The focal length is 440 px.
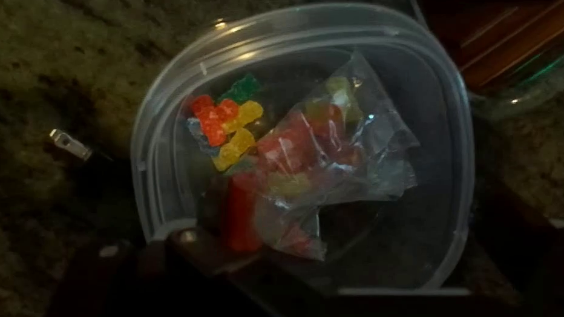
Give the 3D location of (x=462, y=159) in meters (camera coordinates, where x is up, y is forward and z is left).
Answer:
(0.000, 0.221, -0.088)

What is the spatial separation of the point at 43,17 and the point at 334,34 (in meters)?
0.15

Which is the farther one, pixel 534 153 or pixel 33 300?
pixel 534 153

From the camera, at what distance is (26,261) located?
270mm

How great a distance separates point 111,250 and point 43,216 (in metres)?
0.19

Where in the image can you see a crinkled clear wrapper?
(359, 151)

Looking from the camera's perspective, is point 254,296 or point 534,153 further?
point 534,153

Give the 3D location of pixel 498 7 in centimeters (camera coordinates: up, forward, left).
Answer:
(17.4, 51.5, -24.9)

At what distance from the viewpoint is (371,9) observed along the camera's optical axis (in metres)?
0.19

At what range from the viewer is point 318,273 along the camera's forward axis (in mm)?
276

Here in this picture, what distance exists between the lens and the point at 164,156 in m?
0.18

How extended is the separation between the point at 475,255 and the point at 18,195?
33.6 cm

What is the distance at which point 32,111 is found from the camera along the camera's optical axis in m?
0.24

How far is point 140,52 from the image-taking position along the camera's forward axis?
0.24 meters

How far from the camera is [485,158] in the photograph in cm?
33.6

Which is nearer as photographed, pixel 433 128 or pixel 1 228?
pixel 433 128

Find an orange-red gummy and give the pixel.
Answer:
(212, 117)

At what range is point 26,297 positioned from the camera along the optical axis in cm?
27.8

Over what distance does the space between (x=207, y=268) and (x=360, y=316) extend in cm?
3.5
